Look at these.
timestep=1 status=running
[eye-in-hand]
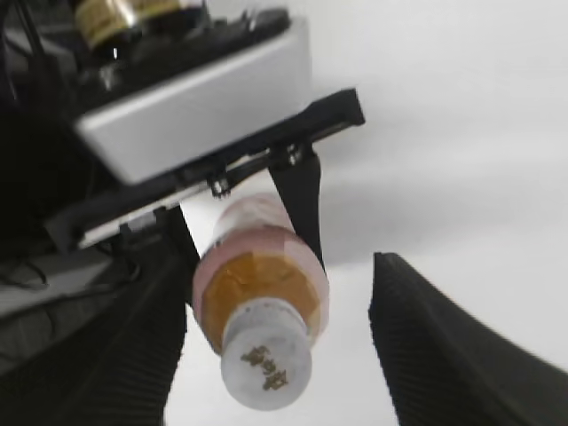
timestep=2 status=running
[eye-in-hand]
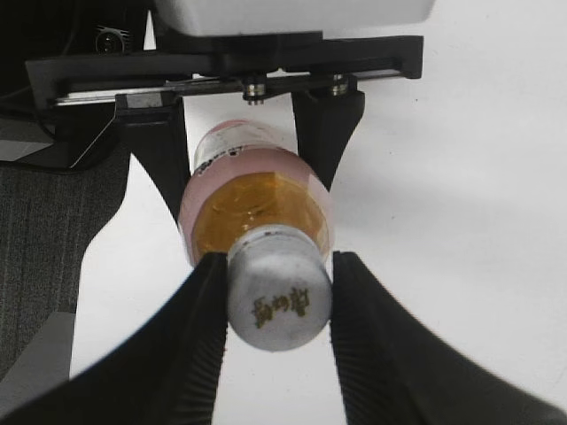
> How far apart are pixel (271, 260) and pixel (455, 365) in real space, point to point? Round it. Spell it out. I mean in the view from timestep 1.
twelve centimetres
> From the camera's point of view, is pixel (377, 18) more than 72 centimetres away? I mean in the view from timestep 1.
no
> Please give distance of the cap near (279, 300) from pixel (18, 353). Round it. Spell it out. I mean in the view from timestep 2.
one hundred thirteen centimetres
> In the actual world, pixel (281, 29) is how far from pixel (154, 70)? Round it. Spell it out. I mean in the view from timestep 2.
eight centimetres
